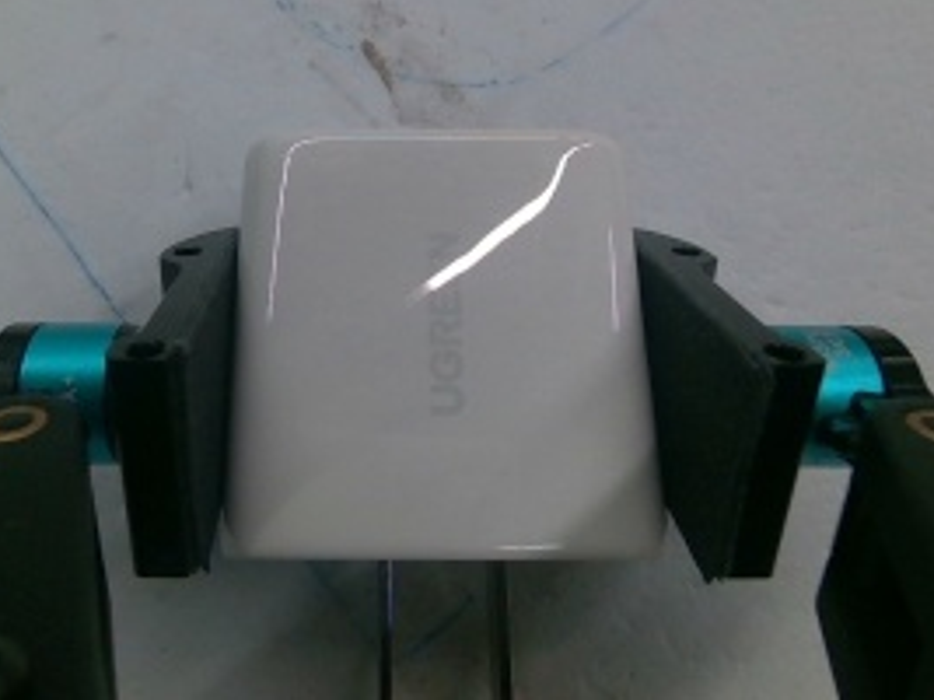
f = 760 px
[request] Check whether the width of the white UGREEN wall charger is under 0.096 metres. Answer yes or no.
[reply] Yes.
